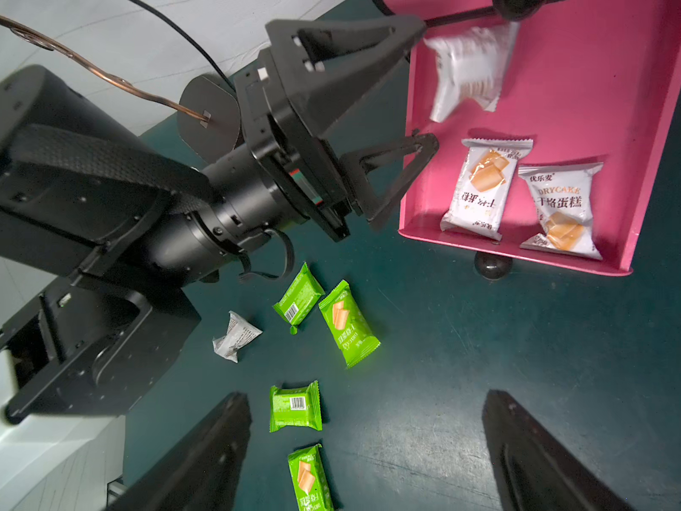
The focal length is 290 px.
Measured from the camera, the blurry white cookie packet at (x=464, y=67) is 19.1 centimeters away.
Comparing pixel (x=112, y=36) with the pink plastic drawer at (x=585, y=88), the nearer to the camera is the pink plastic drawer at (x=585, y=88).
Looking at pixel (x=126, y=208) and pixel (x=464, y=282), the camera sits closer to pixel (x=126, y=208).
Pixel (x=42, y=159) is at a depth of 11.0 centimeters.
